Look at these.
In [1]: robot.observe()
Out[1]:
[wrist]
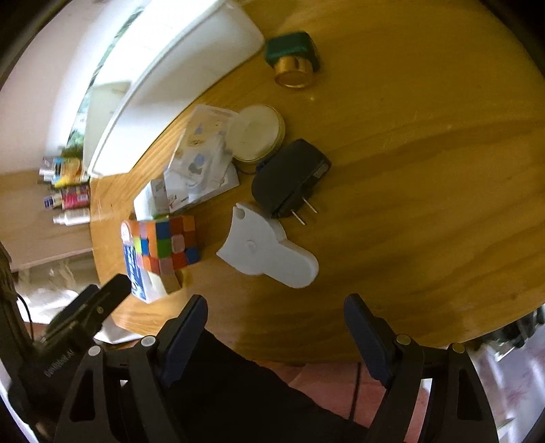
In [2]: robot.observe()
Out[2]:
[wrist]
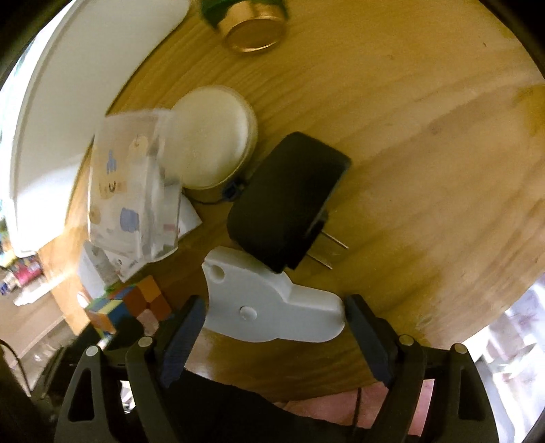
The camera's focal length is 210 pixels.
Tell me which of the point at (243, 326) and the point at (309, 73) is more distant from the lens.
the point at (243, 326)
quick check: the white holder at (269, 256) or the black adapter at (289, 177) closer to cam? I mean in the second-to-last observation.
the black adapter
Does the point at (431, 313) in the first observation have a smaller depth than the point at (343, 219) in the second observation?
no
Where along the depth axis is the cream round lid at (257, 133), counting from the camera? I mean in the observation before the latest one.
about 15.7 centimetres
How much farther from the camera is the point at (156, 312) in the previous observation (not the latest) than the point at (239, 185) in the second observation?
20.6 centimetres
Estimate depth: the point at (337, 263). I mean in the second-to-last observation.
about 16.5 centimetres
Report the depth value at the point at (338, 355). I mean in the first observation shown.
about 17.9 centimetres
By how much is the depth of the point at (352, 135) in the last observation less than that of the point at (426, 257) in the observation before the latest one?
4.2 centimetres
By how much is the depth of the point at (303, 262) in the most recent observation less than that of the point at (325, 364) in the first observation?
6.6 centimetres
